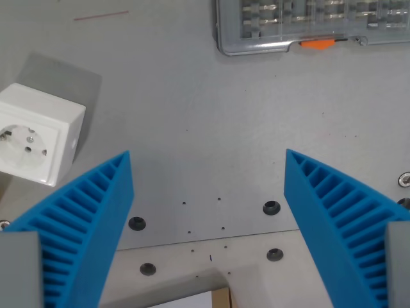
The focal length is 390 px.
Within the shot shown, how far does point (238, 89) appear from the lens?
0.342 meters

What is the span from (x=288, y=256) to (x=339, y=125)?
15.6 centimetres

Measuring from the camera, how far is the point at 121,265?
42.3cm

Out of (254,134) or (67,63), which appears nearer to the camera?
(67,63)

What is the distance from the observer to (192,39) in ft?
1.059

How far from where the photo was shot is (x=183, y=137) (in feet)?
1.183

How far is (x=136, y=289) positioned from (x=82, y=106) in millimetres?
218

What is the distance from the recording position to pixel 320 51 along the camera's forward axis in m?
0.329

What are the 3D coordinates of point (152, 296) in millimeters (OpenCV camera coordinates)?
(-63, 158, 443)

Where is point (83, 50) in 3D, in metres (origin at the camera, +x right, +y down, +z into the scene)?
(-0.103, -0.090, 0.325)

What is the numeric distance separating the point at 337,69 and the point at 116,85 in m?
0.191

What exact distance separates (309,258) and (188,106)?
216mm

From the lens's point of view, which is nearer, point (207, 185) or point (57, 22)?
point (57, 22)

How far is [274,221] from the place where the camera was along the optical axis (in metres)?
0.402

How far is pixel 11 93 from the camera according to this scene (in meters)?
0.315

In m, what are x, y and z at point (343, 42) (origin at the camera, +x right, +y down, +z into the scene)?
(0.114, -0.096, 0.327)

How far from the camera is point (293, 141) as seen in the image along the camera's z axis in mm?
365

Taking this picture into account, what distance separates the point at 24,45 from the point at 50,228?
26.6 cm

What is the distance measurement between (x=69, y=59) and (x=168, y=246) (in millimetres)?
211

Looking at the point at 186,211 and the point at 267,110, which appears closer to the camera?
the point at 267,110

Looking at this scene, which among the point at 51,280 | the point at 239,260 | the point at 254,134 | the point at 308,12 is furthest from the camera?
the point at 239,260

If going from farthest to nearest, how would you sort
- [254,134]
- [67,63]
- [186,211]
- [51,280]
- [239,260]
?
[239,260], [186,211], [254,134], [67,63], [51,280]

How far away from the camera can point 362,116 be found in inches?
13.98
